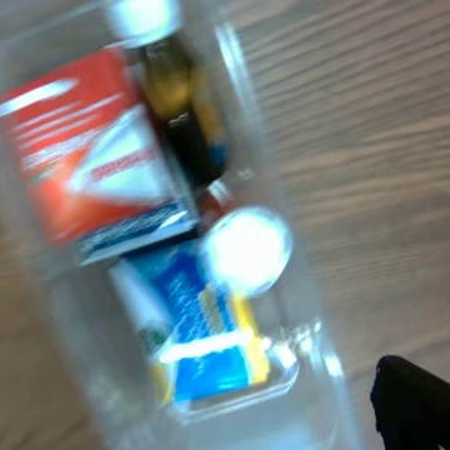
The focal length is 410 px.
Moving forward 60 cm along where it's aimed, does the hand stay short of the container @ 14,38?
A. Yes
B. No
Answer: B
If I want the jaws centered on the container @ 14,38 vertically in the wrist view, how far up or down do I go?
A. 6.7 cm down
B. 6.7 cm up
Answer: B
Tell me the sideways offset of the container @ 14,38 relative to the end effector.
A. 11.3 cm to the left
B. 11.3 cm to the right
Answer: A
